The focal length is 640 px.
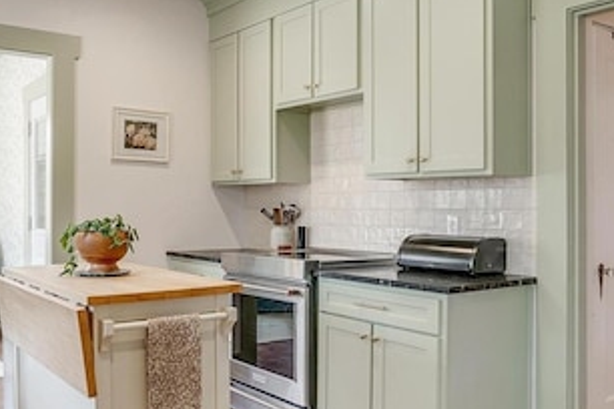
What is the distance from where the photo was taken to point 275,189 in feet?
16.0

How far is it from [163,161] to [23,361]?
2161 mm

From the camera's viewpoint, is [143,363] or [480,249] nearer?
[143,363]

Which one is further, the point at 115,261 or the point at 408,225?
the point at 408,225

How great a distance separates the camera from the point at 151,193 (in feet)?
15.0

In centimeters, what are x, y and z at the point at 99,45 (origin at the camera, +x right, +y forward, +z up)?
(-145, 432, 111)

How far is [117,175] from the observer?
4.40m

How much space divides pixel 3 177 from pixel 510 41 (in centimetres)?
540

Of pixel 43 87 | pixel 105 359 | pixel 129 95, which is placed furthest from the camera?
pixel 43 87

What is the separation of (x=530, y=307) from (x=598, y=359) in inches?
18.3

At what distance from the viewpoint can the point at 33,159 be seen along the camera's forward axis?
18.2 ft

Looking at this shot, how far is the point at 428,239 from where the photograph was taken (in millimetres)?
3371

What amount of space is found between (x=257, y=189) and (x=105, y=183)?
1.22 metres

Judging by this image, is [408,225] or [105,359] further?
[408,225]

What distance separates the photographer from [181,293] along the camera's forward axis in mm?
2125

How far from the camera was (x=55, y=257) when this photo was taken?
4.01 metres

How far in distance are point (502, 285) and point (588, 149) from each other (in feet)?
2.54

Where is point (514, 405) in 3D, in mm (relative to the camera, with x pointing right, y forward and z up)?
(961, 3184, -952)

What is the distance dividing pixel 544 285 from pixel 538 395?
53 cm

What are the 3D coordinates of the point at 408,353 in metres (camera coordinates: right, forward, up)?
(0.44, 2.98, -0.67)

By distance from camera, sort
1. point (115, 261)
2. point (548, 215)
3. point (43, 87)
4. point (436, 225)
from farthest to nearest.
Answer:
point (43, 87), point (436, 225), point (548, 215), point (115, 261)

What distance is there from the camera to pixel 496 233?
11.1 feet

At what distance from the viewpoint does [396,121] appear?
348 cm
